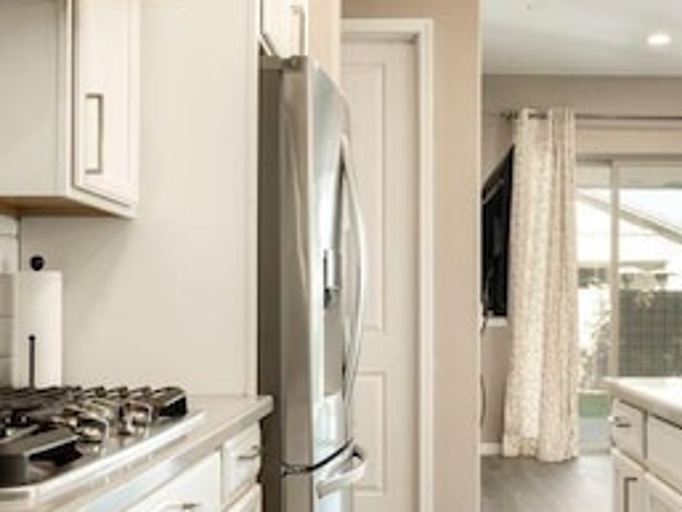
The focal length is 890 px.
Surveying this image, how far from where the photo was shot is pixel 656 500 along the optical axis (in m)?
2.07

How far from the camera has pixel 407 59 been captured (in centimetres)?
412

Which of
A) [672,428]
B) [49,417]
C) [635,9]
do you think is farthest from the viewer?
[635,9]

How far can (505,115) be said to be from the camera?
22.8ft

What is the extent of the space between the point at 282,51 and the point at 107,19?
27.0 inches

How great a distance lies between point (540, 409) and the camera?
648 cm

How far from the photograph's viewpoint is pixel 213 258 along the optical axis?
2.24 metres

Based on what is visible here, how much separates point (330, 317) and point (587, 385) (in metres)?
4.96

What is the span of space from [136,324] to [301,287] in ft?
1.35

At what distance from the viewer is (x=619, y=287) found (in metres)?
6.85

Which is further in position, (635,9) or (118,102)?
(635,9)

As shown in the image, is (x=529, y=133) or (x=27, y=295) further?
(x=529, y=133)

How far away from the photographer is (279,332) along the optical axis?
2210 millimetres

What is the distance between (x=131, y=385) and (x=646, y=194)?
5.60 m

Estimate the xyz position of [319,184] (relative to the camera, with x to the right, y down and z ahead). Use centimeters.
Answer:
(-5, -18, 228)

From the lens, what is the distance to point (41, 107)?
1.91 m

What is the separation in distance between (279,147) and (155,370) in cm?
63

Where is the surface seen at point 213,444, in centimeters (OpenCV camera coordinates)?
(-23, 35, 166)

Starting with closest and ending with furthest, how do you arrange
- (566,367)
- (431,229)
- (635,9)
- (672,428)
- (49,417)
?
1. (49,417)
2. (672,428)
3. (431,229)
4. (635,9)
5. (566,367)

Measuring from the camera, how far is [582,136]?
6896 mm

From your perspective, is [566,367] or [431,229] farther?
[566,367]

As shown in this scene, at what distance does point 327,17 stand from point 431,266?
118 cm

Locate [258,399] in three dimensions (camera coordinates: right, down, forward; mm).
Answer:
(-189, 343, 2128)
